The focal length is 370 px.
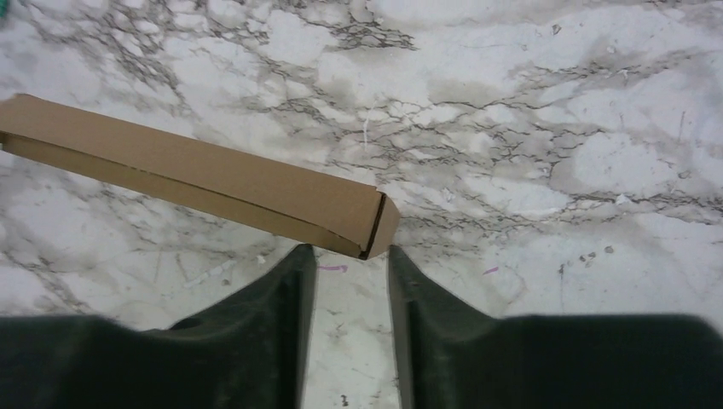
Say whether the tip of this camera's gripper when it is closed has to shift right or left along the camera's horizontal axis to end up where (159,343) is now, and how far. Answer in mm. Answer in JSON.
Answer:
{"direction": "left", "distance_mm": 18}

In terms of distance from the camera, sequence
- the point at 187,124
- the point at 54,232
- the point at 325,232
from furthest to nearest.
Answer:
1. the point at 54,232
2. the point at 187,124
3. the point at 325,232

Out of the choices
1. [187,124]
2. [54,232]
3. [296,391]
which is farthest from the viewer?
[54,232]

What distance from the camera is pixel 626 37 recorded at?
0.864 feet

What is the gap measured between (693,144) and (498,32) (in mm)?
158

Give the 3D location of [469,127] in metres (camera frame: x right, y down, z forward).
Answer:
(0.080, -0.060, 0.280)

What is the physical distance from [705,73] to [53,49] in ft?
1.76

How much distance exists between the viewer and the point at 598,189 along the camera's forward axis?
265 mm

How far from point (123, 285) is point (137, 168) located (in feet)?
0.70

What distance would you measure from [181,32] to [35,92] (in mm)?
157

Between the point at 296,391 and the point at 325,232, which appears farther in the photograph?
the point at 325,232

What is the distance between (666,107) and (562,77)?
73 millimetres

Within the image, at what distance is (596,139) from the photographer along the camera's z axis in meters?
0.27

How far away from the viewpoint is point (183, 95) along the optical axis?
0.32 metres

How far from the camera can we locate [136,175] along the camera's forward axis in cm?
17.1

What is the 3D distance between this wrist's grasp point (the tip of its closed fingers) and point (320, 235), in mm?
17

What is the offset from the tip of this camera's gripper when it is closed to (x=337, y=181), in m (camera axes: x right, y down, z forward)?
(-0.006, -0.029, 0.010)

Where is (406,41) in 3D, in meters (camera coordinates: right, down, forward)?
(0.033, -0.129, 0.288)

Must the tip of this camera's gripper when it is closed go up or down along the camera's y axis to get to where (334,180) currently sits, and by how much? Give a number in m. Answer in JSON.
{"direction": "up", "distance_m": 0.030}

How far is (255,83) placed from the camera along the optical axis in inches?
12.13

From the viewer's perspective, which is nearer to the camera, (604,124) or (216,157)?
(216,157)

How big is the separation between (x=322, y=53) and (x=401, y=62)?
0.06 m

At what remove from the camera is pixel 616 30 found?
0.867ft

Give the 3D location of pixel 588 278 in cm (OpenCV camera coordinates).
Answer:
(16.3, 5.2, 26.6)

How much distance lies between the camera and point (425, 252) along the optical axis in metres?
0.28

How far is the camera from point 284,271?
0.11 m
